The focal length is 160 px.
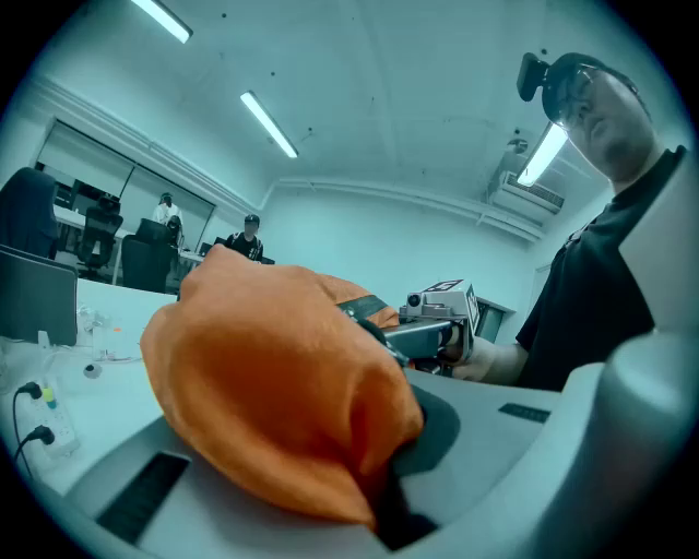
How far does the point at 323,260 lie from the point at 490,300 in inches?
100.57

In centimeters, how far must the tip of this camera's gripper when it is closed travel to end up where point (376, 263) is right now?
230.9

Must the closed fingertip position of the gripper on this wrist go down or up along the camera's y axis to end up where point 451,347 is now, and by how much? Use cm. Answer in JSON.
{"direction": "down", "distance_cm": 3.3}

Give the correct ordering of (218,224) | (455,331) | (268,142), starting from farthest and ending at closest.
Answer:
(218,224) → (268,142) → (455,331)

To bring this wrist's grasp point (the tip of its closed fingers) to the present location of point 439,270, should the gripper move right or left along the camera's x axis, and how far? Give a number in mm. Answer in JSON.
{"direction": "right", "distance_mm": 1251}

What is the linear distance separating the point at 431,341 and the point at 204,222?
4.04 m

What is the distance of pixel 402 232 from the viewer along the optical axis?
2351 millimetres

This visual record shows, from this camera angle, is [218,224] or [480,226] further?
[218,224]

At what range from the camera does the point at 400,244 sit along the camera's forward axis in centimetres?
232.9

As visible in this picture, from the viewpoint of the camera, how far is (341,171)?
272.9 cm

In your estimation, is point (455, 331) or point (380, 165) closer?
point (455, 331)

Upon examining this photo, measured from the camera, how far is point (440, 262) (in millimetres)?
2145

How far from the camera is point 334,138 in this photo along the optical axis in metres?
2.12

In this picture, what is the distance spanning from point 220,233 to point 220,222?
8.87 inches

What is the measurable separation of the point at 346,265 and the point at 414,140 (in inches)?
80.66

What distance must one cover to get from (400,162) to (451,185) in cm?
88.2

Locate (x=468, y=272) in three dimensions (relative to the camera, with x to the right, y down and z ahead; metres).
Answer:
(1.664, -0.094, 2.024)

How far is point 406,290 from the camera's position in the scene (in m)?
2.20

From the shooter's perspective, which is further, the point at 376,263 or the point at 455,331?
the point at 376,263

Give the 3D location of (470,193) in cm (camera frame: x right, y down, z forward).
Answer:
(192.5, -136.1, 211.2)

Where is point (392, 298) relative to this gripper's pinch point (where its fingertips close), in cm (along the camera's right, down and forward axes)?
(59.2, 21.7, 211.8)

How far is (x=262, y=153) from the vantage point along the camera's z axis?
8.464 ft

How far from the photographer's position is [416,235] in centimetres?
229.0

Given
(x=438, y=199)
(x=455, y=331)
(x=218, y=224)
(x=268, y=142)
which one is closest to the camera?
(x=455, y=331)

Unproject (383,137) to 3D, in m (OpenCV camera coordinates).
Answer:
(0.478, -1.962, 1.837)

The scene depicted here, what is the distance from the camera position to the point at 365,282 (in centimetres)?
236.2

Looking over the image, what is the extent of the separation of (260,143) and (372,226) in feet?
8.78
